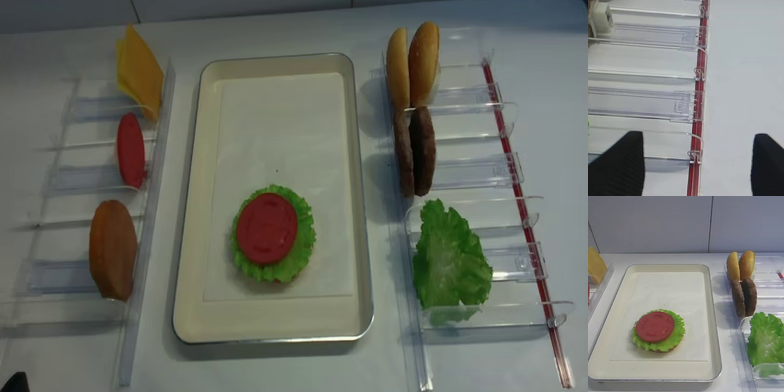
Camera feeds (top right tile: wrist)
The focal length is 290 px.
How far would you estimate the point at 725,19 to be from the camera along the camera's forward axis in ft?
1.391

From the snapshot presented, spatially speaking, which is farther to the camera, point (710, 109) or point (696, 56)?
point (696, 56)

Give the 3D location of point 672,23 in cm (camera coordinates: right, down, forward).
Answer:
(-1.8, -10.6, 41.8)

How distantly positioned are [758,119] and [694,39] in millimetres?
145

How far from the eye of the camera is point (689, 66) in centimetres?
37.2

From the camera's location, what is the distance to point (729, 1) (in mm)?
447

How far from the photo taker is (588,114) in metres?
0.331

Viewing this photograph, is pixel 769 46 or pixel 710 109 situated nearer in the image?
pixel 710 109

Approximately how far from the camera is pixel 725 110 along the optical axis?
0.336 metres

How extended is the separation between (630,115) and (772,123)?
0.517ft

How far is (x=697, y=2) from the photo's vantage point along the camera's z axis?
0.445m

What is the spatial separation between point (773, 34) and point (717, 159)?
0.207 m

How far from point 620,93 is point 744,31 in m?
0.193

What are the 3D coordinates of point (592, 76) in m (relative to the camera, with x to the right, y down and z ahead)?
(-0.113, -0.027, 0.362)

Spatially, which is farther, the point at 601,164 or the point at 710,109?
the point at 710,109

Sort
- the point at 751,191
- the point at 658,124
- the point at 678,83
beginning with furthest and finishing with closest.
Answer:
the point at 678,83
the point at 658,124
the point at 751,191

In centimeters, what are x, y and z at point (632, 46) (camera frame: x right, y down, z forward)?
(-7.0, -6.8, 39.1)

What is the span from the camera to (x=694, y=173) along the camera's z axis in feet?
0.967

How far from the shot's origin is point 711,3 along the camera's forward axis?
44.5cm

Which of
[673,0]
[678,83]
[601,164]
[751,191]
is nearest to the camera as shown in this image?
[601,164]

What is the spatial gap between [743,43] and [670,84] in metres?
0.122

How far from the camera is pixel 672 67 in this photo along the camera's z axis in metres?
0.371

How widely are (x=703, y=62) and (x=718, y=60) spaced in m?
0.021
